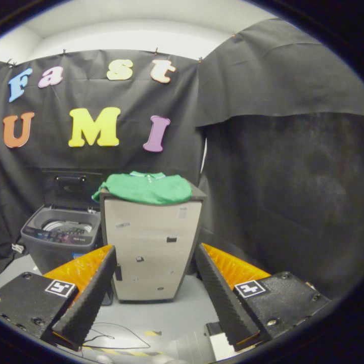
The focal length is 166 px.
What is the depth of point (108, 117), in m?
0.99
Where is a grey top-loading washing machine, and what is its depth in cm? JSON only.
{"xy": [60, 241], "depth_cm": 57.5}
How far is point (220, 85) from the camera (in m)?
0.73
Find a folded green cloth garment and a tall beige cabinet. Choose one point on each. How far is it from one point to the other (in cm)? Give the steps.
Folded green cloth garment: pixel (145, 187), depth ≈ 60.2 cm
Tall beige cabinet: pixel (150, 247), depth ≈ 63.9 cm
Difference across the image ≈ 28.3 cm
Depth difference = 63.9 − 60.2 = 3.7 cm
Total distance = √(difference across the image² + depth difference²) = √(28.3² + 3.7²) = 28.5 cm
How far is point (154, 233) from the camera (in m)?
0.61
